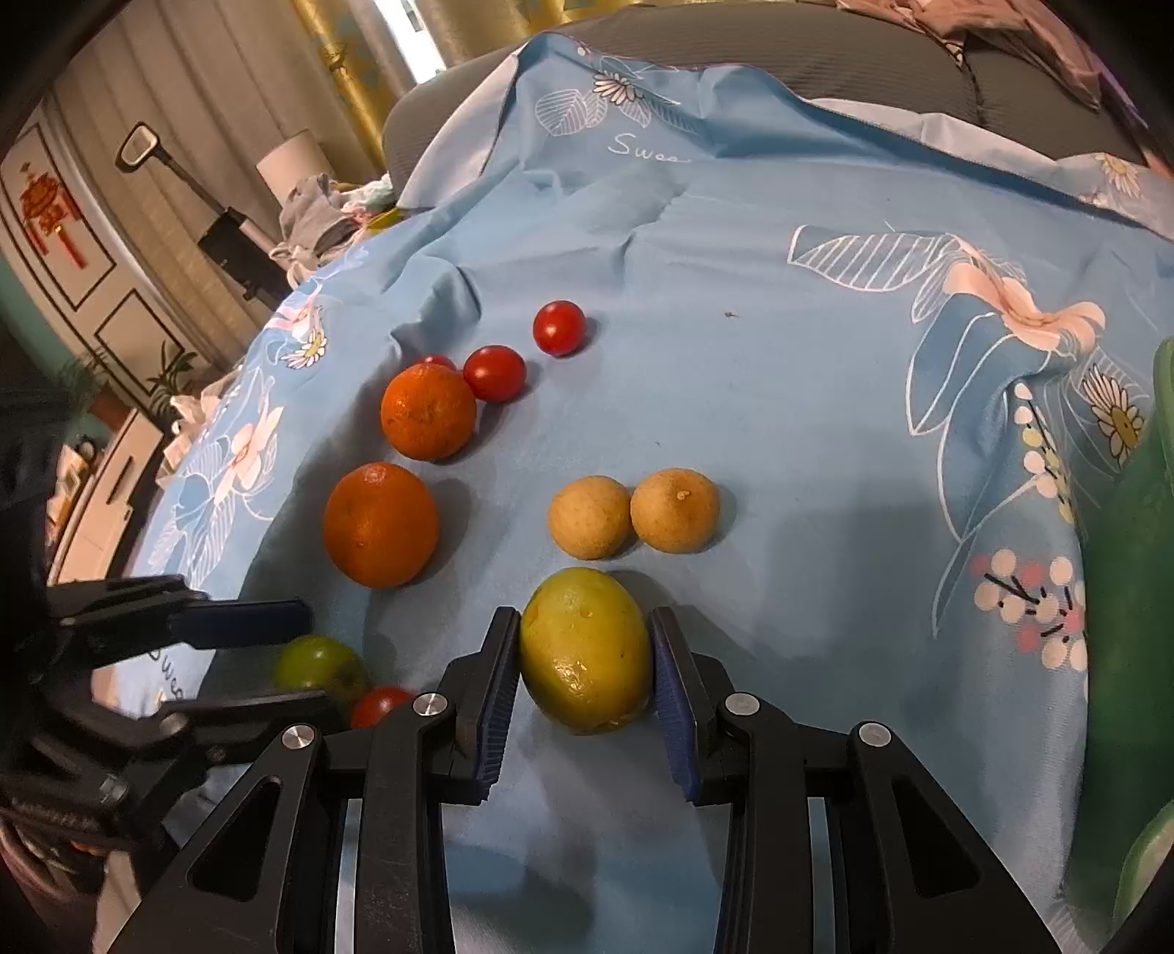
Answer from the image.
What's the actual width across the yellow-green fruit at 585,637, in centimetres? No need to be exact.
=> Around 3 cm.
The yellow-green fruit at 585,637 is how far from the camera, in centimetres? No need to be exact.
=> Around 10 cm.
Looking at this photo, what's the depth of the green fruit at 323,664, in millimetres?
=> Around 120 mm.
